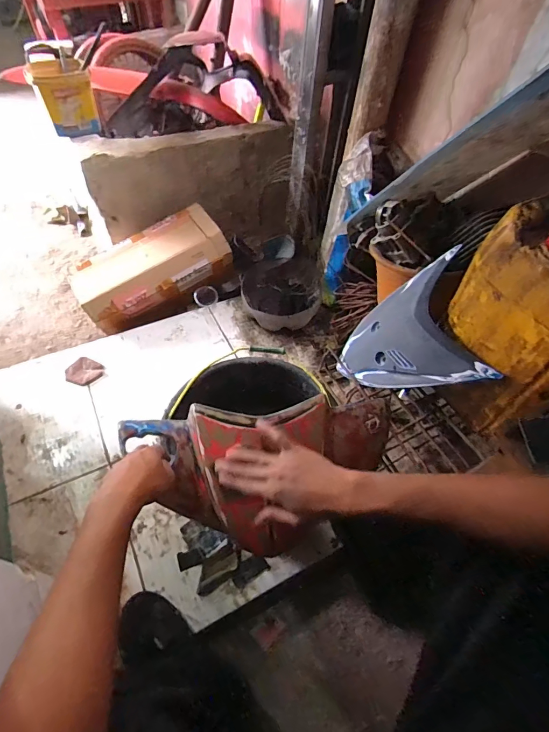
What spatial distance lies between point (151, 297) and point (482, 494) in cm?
102.2

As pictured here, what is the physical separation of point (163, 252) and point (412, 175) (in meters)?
0.756

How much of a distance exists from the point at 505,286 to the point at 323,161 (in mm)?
872

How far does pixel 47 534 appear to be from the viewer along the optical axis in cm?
81.0

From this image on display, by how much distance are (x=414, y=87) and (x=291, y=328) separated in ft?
2.177

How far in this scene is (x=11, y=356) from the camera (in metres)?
1.257

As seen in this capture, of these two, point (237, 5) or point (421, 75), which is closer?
point (421, 75)

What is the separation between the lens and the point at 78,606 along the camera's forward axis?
0.319 m

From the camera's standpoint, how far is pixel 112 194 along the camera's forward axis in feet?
3.823

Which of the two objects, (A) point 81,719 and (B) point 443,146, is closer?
(A) point 81,719

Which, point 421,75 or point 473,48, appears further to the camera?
point 421,75

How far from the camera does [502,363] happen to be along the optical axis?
62.5 centimetres

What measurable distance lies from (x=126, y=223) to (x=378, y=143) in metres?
0.805

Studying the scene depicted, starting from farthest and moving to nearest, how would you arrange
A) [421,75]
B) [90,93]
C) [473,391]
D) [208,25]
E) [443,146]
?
[208,25] > [90,93] > [421,75] > [473,391] > [443,146]

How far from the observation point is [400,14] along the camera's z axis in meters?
0.755

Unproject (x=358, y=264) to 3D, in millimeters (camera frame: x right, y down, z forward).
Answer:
(244, -294, 1096)

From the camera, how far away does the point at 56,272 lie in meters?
1.487

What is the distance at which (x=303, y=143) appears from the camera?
1.087 meters

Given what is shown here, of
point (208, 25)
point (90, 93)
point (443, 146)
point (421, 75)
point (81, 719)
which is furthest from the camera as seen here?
point (208, 25)

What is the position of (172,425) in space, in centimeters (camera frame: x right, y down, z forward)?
(-14.9, 8.7, 55.2)

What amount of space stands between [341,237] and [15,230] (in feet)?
4.910

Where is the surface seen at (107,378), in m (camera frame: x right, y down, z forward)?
(-0.472, 0.034, 1.066)

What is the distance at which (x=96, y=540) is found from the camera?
0.359 meters
